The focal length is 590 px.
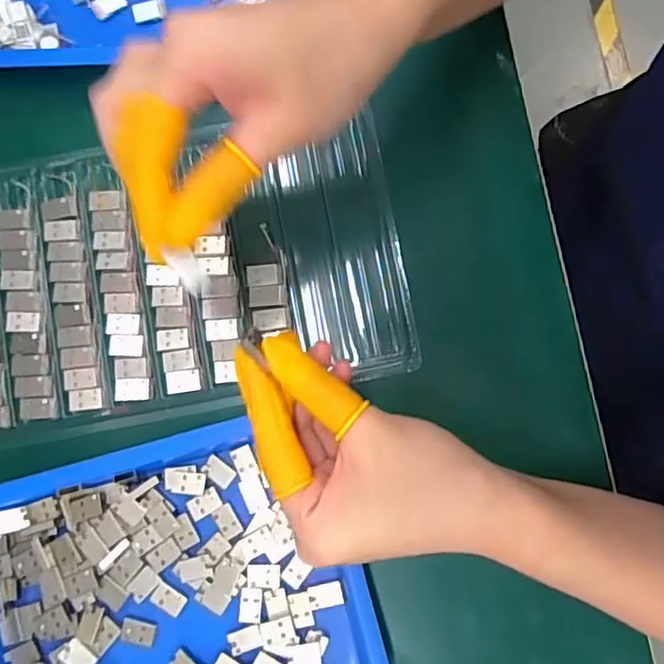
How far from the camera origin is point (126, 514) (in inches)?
13.07

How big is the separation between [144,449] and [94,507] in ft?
0.148

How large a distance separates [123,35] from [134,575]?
1.035 feet

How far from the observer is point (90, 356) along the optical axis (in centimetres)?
34.4

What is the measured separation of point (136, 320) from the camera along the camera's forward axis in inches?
13.59

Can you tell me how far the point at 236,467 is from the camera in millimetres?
336

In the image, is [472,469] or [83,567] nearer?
[472,469]

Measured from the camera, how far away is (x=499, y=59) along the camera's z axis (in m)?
0.353

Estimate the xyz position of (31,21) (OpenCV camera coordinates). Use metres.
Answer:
(-0.183, -0.190, 0.360)

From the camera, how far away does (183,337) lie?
34.3cm

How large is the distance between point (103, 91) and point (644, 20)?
119.5cm

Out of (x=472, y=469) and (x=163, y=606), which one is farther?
(x=163, y=606)

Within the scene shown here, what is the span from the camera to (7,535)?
33.1 cm

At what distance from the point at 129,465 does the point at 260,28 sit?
228 mm

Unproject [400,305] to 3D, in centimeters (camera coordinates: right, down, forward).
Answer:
(4.1, -1.6, 34.9)

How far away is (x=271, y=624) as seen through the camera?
32.6cm

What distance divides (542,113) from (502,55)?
0.892 meters

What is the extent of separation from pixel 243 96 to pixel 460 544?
19.2 centimetres

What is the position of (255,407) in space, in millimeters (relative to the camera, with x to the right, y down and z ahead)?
(-31, 31, 249)

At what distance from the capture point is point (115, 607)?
0.332 metres

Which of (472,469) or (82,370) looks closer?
(472,469)
